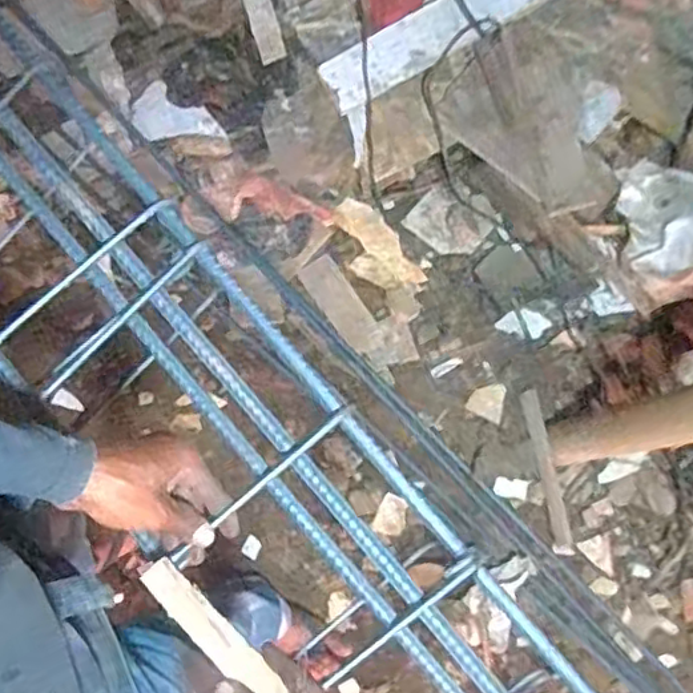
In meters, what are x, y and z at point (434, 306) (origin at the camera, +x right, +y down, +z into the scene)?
(0.160, -0.068, 1.493)

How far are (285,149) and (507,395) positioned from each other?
0.619 meters

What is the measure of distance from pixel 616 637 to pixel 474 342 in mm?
583

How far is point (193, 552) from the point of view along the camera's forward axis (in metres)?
0.554

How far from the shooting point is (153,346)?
1.988ft

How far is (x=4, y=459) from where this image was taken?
44.0 cm

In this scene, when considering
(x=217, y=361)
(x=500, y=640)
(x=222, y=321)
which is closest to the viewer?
(x=217, y=361)

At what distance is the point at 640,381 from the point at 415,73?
2.347 feet

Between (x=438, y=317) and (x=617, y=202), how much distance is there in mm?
415

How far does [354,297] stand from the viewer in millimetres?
1466

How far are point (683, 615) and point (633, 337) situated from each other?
0.522 metres

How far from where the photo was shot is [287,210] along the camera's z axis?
1.464 m

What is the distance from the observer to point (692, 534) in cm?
139.8

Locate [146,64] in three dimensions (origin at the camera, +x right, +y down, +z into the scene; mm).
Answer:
(-398, -543, 1512)

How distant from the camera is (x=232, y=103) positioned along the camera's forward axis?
1.471 metres

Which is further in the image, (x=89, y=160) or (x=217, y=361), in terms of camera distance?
(x=89, y=160)

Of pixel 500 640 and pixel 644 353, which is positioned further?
pixel 644 353

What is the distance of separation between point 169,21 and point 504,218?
75.1cm

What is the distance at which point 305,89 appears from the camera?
1.468m

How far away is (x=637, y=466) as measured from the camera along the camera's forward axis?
56.14 inches

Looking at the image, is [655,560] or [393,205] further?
[393,205]

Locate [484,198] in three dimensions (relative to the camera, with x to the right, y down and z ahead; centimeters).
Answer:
(25.8, -27.7, 156.1)

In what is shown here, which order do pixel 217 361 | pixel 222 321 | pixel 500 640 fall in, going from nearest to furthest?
pixel 217 361
pixel 500 640
pixel 222 321
